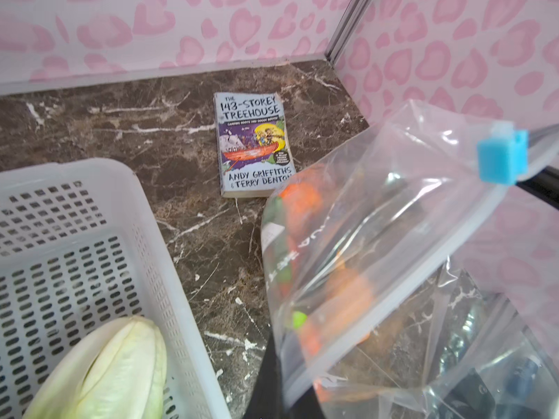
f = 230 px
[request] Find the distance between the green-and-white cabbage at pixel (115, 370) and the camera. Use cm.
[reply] about 21.1 cm
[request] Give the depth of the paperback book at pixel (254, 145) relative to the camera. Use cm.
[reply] about 42.5 cm
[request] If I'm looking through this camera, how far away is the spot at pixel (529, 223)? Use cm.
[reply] about 47.3 cm
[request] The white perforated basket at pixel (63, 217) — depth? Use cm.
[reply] about 26.2 cm
